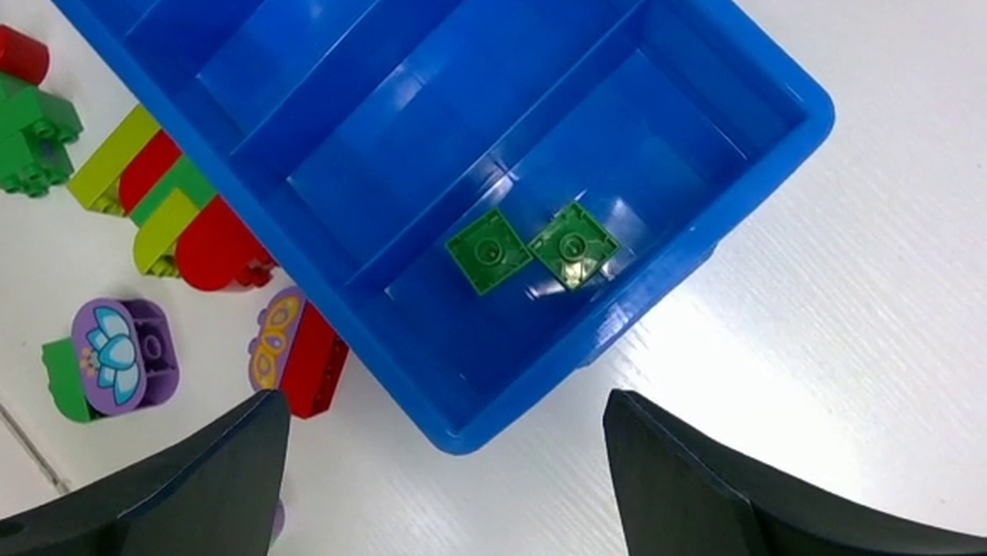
Q: Quick check: is the bright blue plastic tray at [383, 68] to the left of the end effector? (yes/no)
A: yes
Q: If the robot picked up the green brick at [488, 250] and carried it over to the bright blue plastic tray at [383, 68], would it move up or down in the image?
A: up
Q: Is moving left what the green brick at [488, 250] must do to come in line with the stationary gripper? (yes/no)
A: yes
Q: Does a forward translation of 10 cm carry the gripper's fingertips past the point level with the green brick at [488, 250]? (yes/no)
A: no
